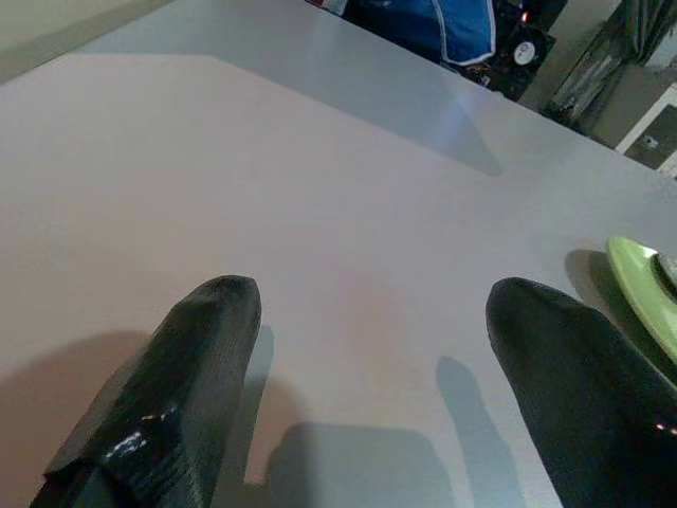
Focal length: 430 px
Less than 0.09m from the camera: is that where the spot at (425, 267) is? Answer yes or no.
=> no
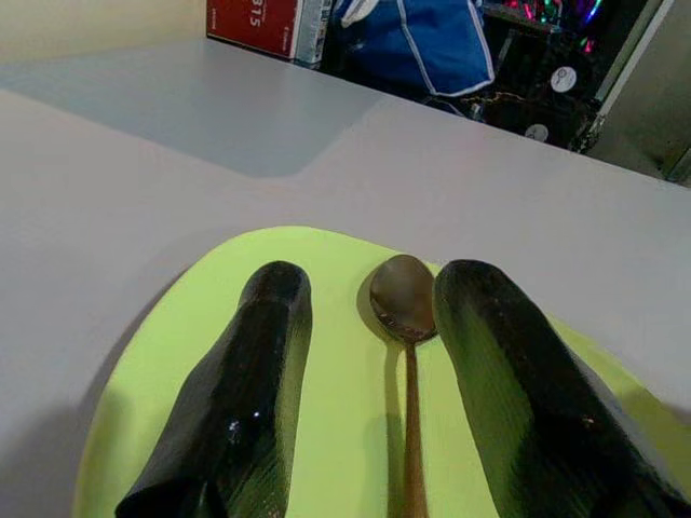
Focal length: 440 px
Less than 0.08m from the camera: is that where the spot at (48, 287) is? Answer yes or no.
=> no
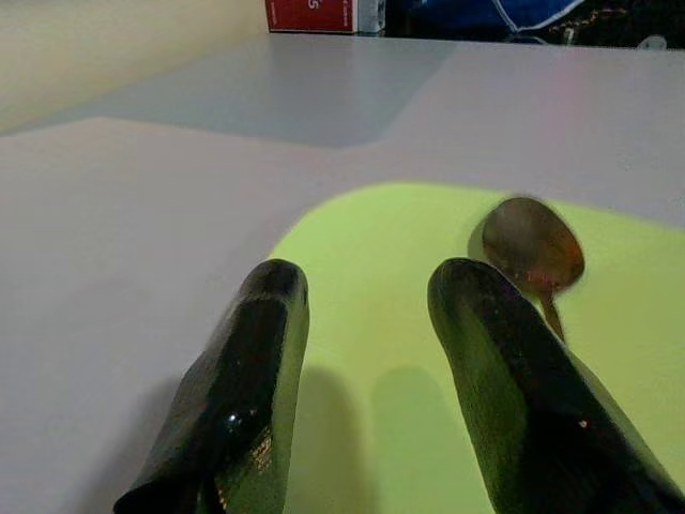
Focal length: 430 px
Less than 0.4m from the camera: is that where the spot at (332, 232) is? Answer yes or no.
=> yes
